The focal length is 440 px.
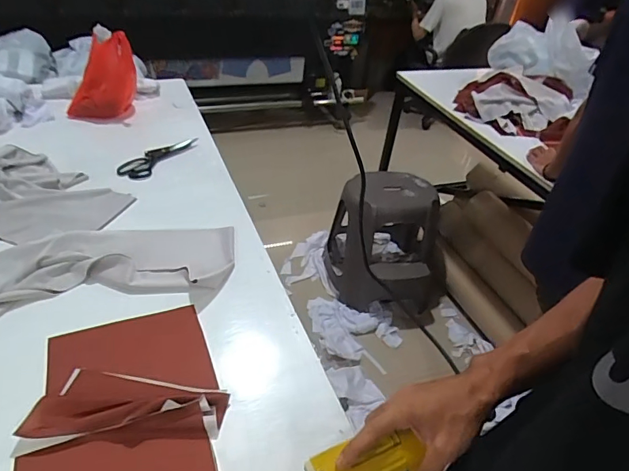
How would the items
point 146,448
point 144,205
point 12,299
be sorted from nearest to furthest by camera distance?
point 146,448
point 12,299
point 144,205

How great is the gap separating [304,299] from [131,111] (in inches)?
41.84

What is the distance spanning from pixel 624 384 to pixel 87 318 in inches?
27.27

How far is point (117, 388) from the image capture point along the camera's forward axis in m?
0.593

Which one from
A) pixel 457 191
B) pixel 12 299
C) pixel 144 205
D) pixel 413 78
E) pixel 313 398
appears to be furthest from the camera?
pixel 457 191

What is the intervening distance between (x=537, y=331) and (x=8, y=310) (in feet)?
2.425

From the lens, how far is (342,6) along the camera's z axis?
257.8 centimetres

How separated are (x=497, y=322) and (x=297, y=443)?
1.590m

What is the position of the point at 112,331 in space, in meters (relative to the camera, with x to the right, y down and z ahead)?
(-0.310, 0.148, 0.668)

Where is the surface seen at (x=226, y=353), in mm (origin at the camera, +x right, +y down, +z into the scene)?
(-132, 178, 658)

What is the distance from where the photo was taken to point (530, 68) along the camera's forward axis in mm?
1686

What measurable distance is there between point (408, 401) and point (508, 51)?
68.63 inches

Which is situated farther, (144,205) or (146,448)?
(144,205)

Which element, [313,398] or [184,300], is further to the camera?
[184,300]

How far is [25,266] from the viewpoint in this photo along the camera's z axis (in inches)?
29.92

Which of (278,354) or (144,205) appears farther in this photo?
(144,205)

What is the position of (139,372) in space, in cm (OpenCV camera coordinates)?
(-24.8, 19.4, 61.9)

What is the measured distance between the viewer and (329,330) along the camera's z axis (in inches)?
70.77

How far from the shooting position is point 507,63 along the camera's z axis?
1.801 metres

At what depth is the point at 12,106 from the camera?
3.683 ft

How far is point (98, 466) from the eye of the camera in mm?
519

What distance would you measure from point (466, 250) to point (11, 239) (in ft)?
5.426

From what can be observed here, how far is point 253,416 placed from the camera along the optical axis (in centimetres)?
58.7
